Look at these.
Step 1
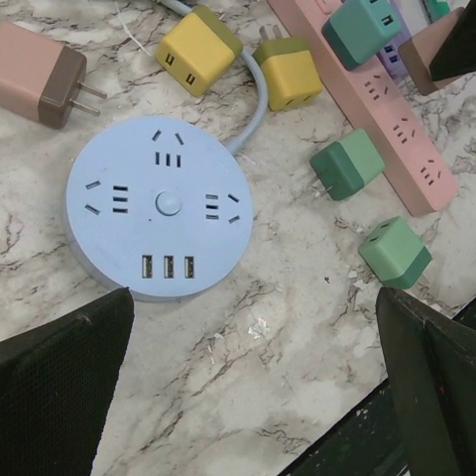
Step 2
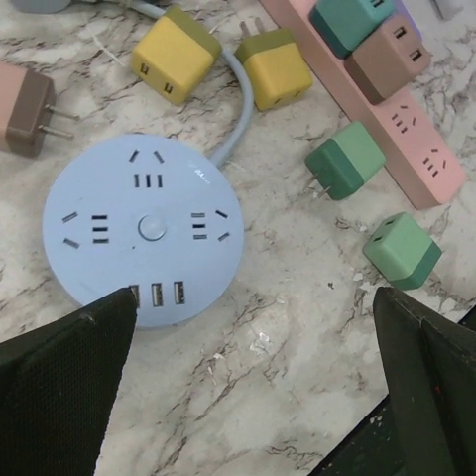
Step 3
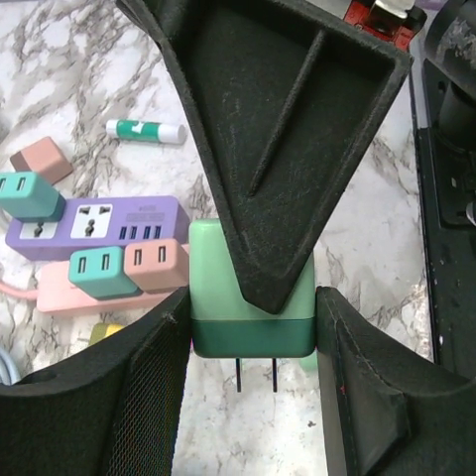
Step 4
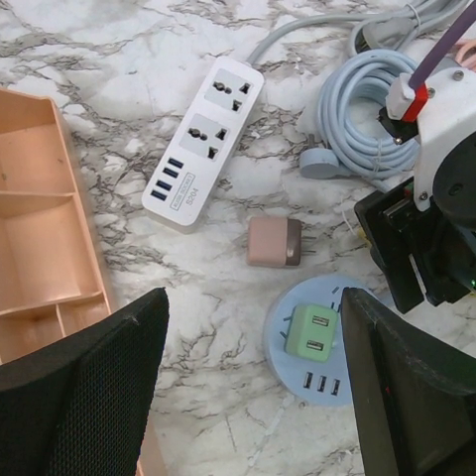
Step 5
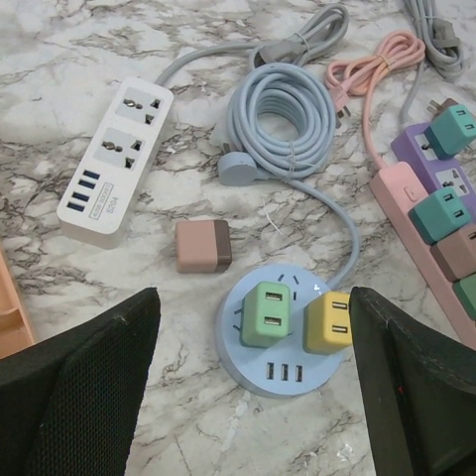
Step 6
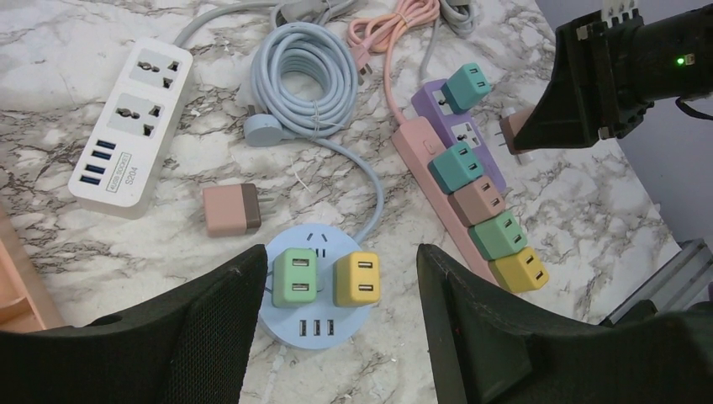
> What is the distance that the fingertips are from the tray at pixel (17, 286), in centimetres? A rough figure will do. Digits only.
23
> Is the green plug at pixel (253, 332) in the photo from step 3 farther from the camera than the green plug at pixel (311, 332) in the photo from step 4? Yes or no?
no
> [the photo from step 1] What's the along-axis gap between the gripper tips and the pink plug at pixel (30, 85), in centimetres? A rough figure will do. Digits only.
13
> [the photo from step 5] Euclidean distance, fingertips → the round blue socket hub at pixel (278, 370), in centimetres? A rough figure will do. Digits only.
20
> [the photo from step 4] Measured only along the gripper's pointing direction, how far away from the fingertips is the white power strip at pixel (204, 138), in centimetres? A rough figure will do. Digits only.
22
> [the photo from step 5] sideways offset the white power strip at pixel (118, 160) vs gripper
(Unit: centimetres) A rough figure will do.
left 12
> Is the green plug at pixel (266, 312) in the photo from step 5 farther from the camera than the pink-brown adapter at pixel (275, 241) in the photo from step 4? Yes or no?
no
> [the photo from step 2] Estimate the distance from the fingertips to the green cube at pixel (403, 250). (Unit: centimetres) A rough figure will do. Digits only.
19
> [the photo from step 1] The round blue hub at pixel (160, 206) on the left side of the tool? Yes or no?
yes
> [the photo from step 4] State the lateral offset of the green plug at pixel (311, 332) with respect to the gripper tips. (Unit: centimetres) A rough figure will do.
right 3
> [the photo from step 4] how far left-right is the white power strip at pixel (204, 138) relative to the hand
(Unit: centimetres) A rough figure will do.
left 5
